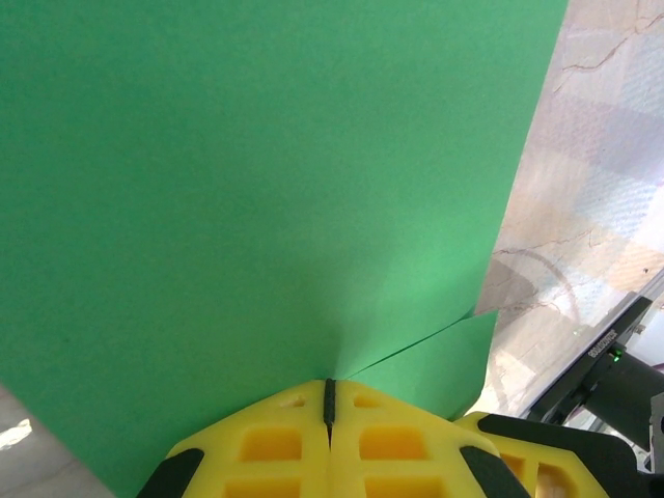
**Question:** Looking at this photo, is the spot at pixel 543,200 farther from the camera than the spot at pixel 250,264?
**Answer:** Yes

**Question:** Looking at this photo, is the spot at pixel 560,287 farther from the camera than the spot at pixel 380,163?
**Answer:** Yes

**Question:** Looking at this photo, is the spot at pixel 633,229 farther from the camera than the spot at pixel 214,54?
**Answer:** Yes

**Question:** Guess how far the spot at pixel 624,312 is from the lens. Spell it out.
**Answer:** Thirty-eight centimetres

